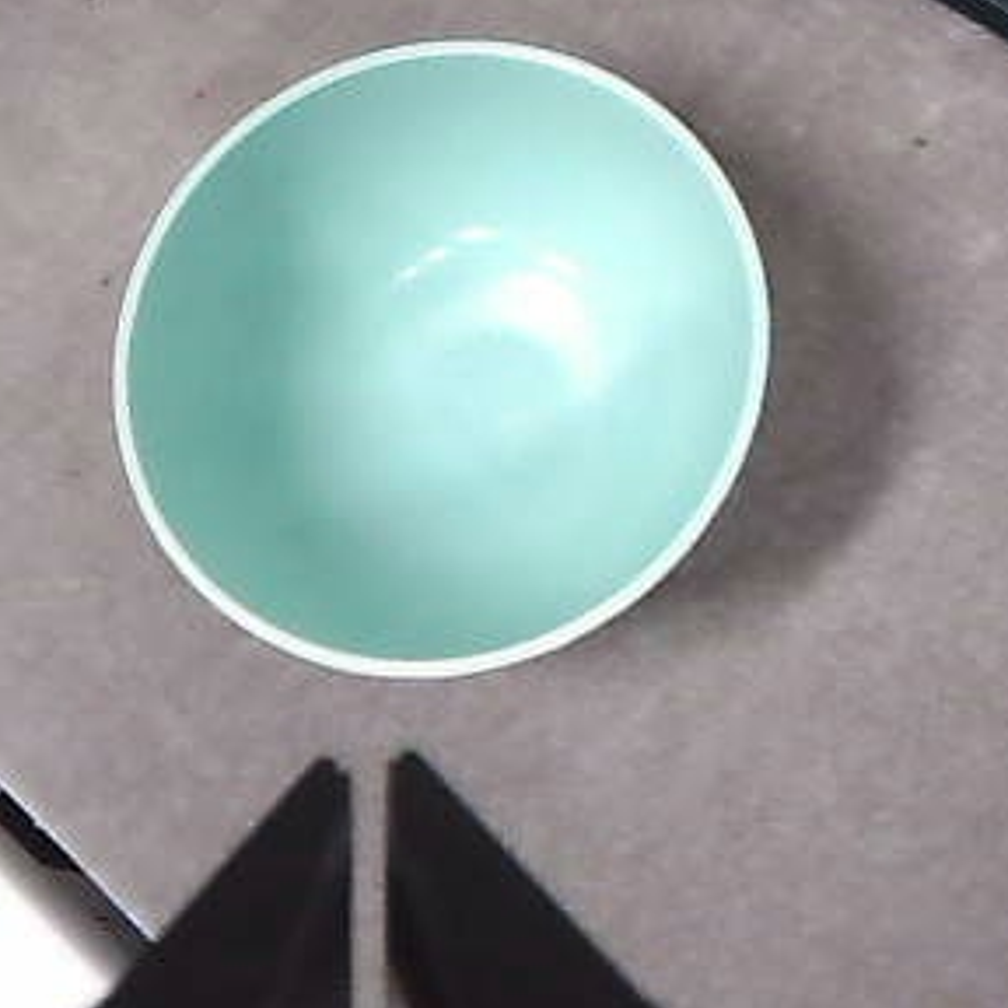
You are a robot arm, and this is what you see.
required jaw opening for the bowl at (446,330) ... 0.12 m
